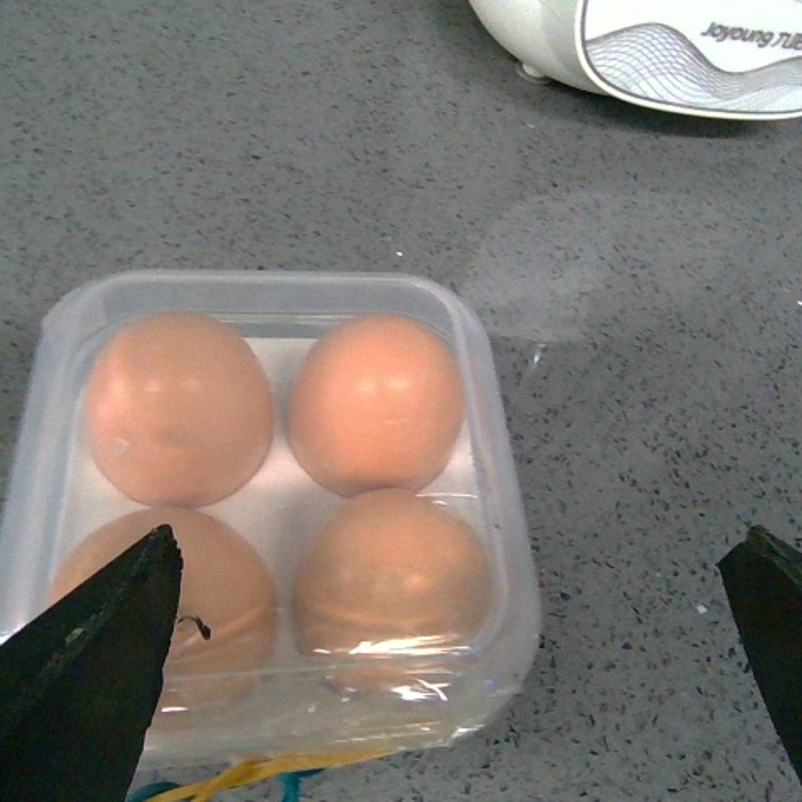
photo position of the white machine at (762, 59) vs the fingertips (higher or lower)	higher
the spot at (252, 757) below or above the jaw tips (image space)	below
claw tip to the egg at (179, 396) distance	62 mm
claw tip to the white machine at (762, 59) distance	260 mm
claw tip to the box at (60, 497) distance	77 mm
